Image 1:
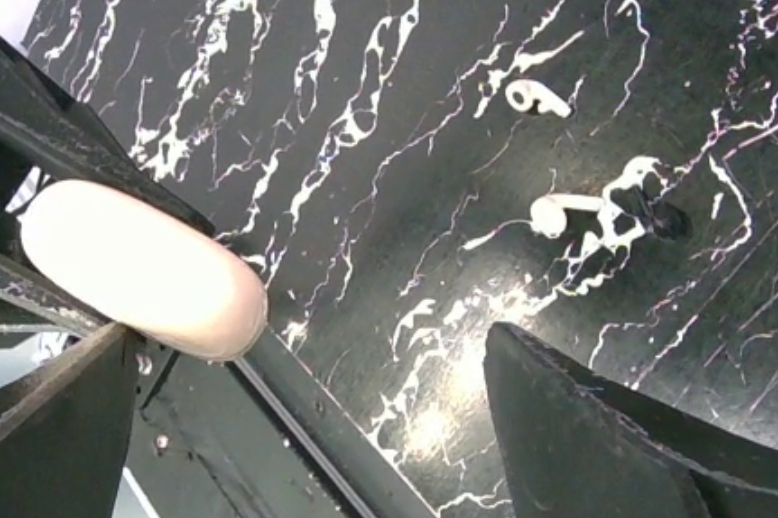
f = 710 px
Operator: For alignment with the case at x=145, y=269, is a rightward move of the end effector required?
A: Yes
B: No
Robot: B
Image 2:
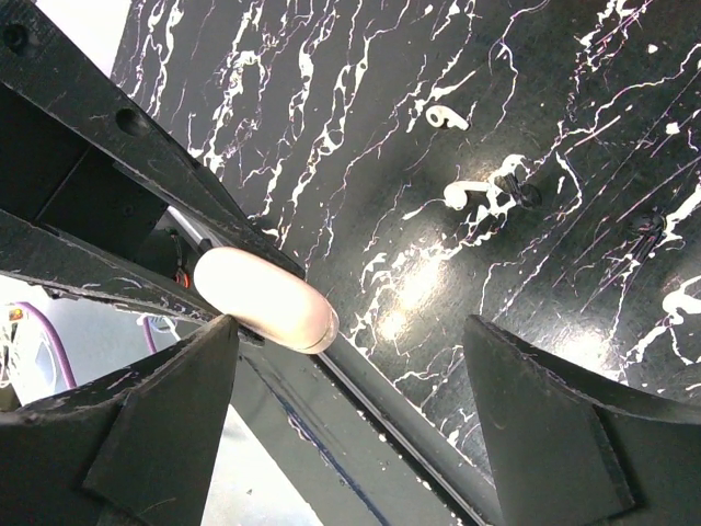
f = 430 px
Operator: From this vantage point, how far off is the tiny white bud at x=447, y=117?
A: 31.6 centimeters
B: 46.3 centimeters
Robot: A
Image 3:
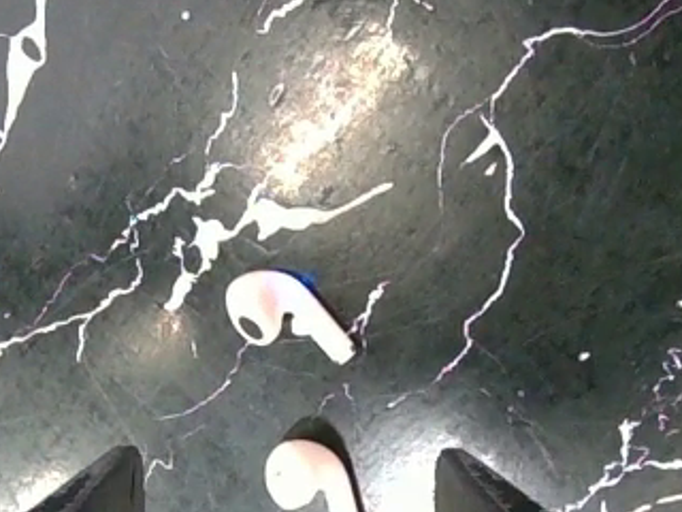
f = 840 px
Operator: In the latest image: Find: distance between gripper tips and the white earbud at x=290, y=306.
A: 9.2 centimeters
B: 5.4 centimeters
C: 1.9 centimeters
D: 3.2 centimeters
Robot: B
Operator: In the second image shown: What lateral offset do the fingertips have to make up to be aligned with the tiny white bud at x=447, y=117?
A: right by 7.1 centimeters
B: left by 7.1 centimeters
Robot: A
